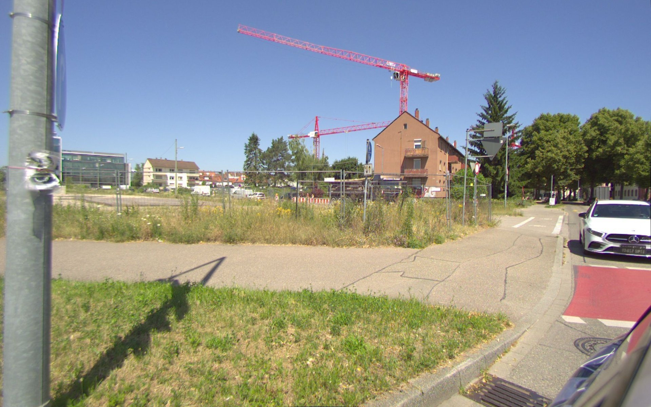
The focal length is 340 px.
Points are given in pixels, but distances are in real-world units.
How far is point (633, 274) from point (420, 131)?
4360 cm

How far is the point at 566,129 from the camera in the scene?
194 feet

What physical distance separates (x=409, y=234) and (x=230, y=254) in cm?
467

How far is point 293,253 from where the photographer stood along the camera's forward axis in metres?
7.69

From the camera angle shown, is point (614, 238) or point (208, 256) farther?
point (614, 238)

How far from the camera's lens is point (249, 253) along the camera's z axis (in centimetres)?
765

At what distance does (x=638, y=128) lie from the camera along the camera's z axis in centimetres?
5129

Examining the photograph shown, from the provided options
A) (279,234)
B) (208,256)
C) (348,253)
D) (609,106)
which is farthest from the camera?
(609,106)

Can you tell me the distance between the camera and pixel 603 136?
6079cm

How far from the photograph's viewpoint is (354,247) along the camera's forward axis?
8.59 m

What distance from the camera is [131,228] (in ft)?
30.7

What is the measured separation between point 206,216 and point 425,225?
626 centimetres

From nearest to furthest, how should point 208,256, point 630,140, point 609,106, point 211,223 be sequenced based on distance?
point 208,256 < point 211,223 < point 630,140 < point 609,106

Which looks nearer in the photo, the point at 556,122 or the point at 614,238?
the point at 614,238

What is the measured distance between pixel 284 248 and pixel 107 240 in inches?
194

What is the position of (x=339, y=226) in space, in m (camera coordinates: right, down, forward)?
(0.54, 0.76, 9.82)

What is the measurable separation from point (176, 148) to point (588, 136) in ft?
235

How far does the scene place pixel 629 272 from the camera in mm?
6665

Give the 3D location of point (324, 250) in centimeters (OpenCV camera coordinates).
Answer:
(9, 118, 812)

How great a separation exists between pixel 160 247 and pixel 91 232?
281cm

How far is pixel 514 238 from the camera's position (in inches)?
422

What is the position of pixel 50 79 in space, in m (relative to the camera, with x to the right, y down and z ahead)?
(-1.34, -0.58, 1.67)

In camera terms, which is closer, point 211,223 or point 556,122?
point 211,223
